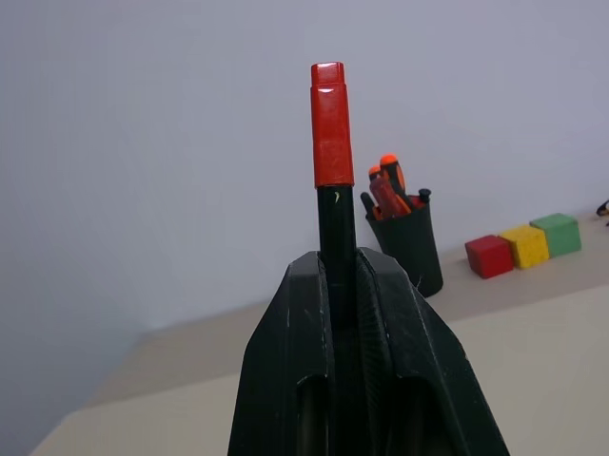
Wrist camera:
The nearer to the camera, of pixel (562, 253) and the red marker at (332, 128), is the red marker at (332, 128).
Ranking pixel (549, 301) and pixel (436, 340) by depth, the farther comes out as pixel (549, 301).
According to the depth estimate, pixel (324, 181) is 99 mm from the camera.
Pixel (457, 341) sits 66 mm from the camera.
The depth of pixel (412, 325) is 66 mm.
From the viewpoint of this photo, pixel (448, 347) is 64 mm away.
